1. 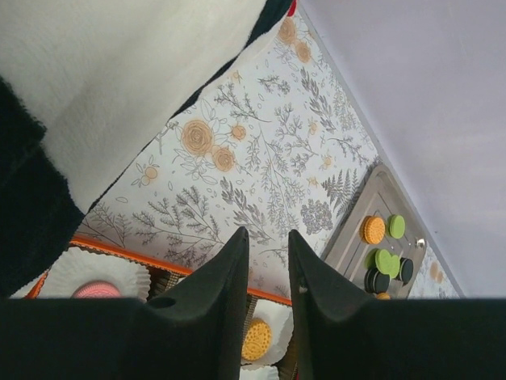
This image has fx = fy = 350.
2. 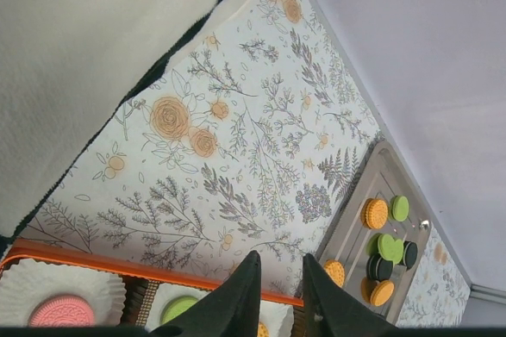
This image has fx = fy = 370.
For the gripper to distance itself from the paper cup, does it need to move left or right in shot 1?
Right.
